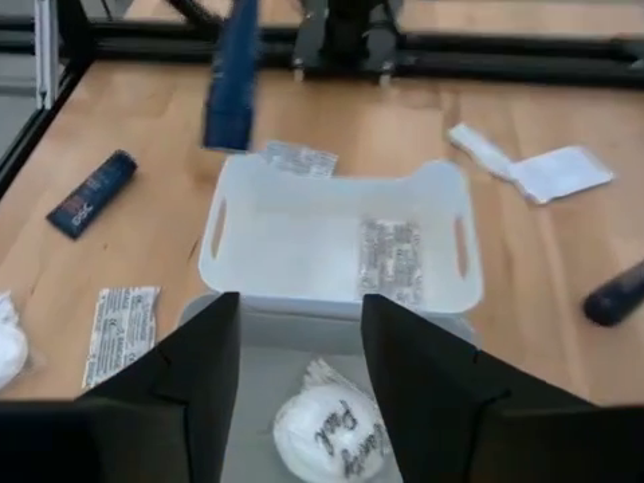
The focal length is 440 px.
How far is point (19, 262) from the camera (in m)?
0.424
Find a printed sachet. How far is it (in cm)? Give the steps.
Position in the image: (388, 255)
Endpoints: (359, 262), (420, 265)
Size in pixels = sqrt((420 - 359)^2 + (265 - 262)^2) = 61 px
Physical size: about 5.3 cm
Distance = focal length * physical size / size in pixels = 440 * 5.3 / 61 = 38.2 cm
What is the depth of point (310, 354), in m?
0.350
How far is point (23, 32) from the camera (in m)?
0.636
